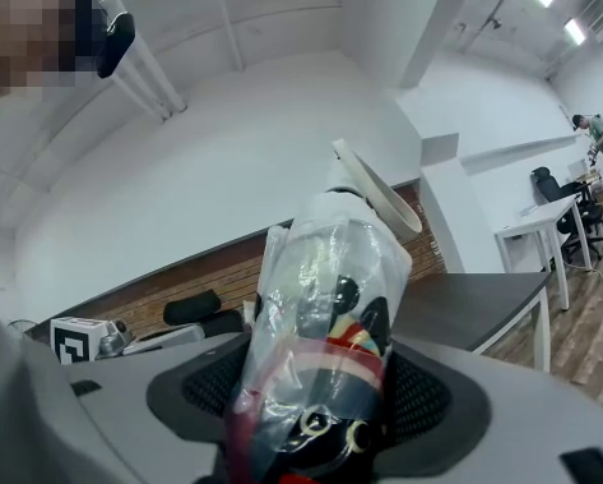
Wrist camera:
The distance between the lens and the spot at 490,312 is 0.42 m.
The camera depth at the spot at 149,207 is 1.34 m.
The real-world distance between the spot at 490,312 and the spot at 267,134 is approximately 1.66 m.
Looking through the camera, the spot at 267,134 is about 1.38 m away.
